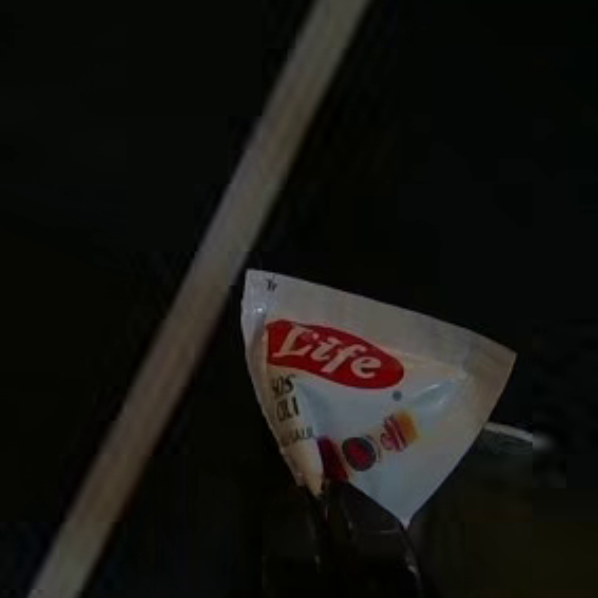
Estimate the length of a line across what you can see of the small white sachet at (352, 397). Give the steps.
True size: about 3.3 cm
Endpoints: (248, 361), (475, 441)
Apparent size = sqrt((475 - 248)^2 + (441 - 361)^2) = 241 px
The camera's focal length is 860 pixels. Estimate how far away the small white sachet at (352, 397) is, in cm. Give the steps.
Depth = focal length * true size / apparent size = 860 * 3.3 / 241 = 11.8 cm
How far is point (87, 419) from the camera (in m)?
0.55
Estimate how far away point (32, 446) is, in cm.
54.5
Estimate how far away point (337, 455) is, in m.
0.11
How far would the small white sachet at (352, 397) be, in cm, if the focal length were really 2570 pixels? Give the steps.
Depth = focal length * true size / apparent size = 2570 * 3.3 / 241 = 35.2 cm
